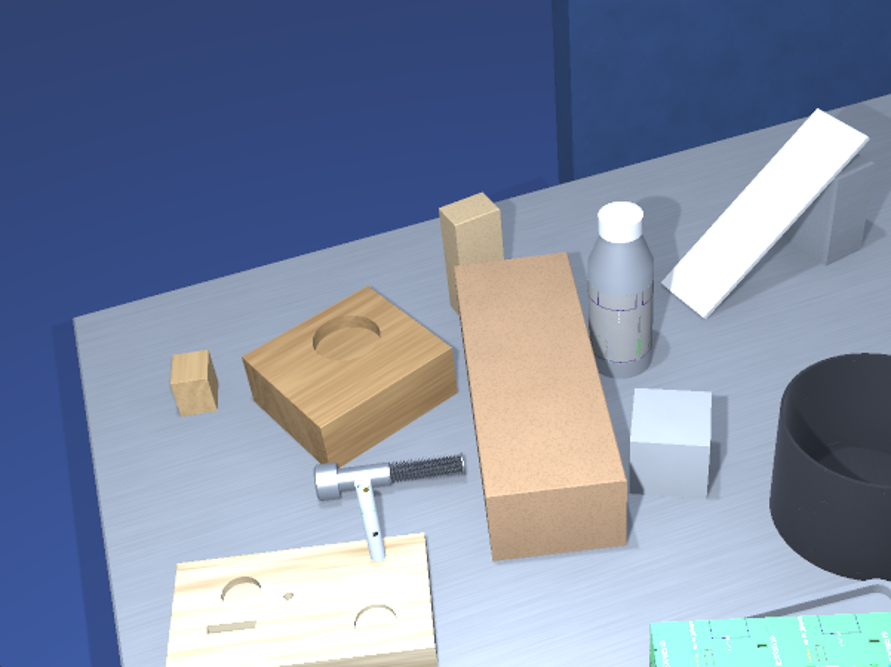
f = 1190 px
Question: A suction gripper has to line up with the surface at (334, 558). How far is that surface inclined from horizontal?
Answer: 0 deg.

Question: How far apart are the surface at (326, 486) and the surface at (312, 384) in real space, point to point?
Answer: 79 millimetres.

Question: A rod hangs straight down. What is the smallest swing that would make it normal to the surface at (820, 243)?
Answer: 90 deg.

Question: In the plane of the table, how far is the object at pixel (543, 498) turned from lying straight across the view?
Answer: 86 deg.

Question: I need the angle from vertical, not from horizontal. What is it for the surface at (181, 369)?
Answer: 90 deg.

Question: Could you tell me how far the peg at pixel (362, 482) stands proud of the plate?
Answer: 68 millimetres.

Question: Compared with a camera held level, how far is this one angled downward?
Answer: 40 deg.

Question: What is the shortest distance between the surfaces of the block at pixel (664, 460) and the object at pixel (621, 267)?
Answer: 62 millimetres.

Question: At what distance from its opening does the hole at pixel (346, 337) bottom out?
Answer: 11 millimetres.

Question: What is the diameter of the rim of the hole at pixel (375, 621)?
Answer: 25 millimetres.

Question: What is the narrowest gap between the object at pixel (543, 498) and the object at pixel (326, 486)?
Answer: 11 millimetres.

